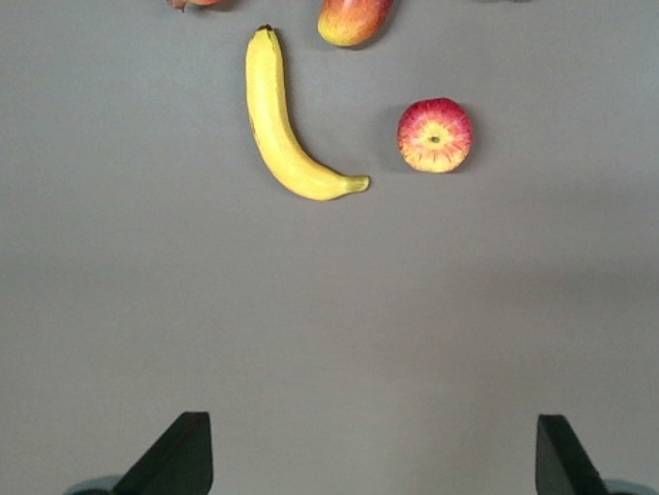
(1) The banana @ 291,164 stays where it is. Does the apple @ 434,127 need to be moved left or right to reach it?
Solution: Left.
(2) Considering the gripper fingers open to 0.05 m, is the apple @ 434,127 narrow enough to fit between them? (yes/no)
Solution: No.
